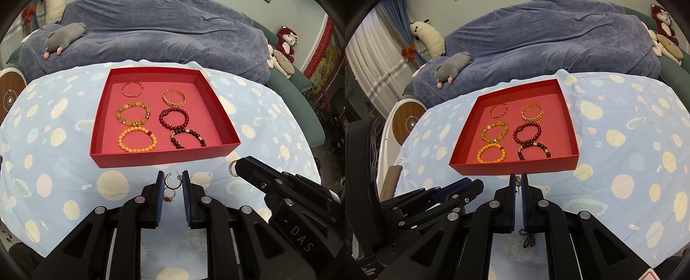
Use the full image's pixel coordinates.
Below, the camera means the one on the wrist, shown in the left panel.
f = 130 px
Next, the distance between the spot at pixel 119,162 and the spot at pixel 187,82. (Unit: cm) About 29.0 cm apart.
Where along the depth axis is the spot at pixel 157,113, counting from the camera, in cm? Roughly 27.6 cm from the viewpoint.
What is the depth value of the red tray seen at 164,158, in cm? That's 19.8 cm.
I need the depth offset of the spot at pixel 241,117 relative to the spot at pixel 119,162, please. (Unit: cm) Close to 14.3 cm.
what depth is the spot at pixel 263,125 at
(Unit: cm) 32.9 cm or so.
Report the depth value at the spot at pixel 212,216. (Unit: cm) It's 6.2 cm away.
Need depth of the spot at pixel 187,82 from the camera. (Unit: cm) 35.6 cm or so.
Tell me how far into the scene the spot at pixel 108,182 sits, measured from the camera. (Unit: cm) About 18.3 cm.
